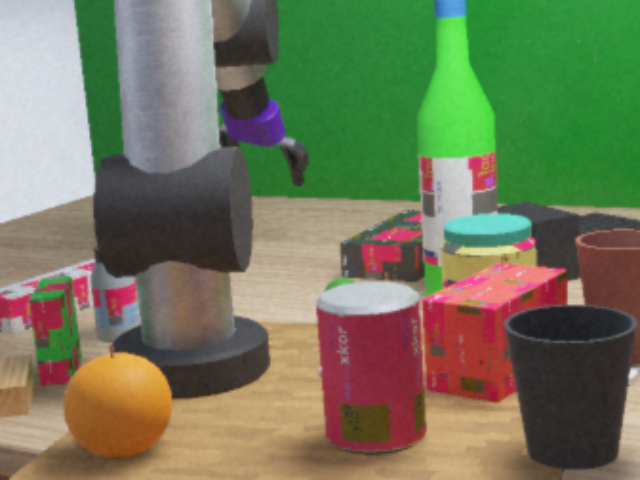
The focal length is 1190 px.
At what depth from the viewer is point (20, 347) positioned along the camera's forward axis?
1.170m

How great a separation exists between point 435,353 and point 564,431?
0.587 ft

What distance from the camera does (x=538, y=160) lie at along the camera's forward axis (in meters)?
1.640

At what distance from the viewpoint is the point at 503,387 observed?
93.6cm

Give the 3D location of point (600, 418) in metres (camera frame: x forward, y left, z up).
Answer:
(0.793, -0.184, -0.117)

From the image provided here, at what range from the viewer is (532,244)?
1102mm

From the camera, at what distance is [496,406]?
925mm

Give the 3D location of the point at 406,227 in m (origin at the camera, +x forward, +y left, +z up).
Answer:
(1.391, -0.100, 0.014)

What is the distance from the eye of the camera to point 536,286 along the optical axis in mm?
968

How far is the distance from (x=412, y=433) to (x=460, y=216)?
1.240 feet

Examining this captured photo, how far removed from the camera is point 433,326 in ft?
3.123

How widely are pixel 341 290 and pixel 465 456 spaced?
0.481 feet

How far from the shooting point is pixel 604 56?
5.135 feet

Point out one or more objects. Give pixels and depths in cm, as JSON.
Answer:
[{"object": "block", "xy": [10, 387], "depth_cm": 97.3}, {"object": "cup", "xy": [623, 279], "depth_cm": 97.4}]
